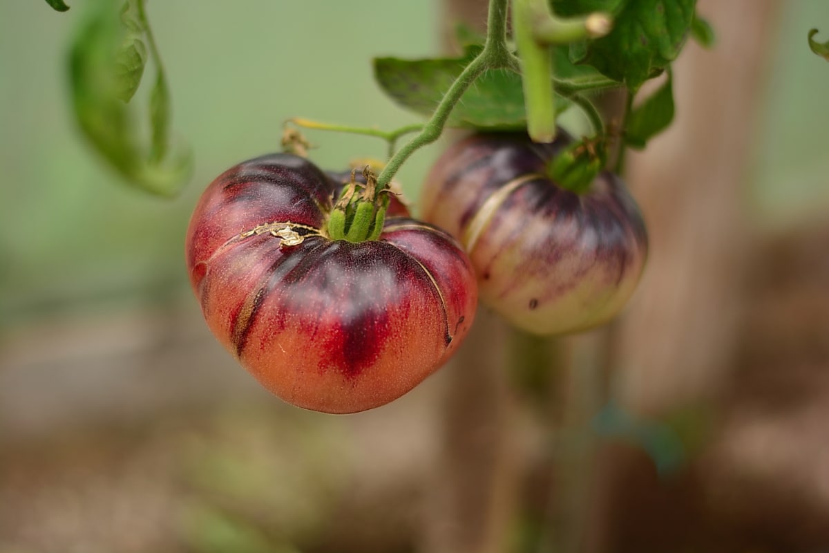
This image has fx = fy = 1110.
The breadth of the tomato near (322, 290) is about 7.9 cm.
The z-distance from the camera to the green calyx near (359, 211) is 30.7 cm.
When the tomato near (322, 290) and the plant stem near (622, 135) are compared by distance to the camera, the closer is the tomato.
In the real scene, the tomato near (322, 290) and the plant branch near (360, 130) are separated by 7.8 cm, point to point.
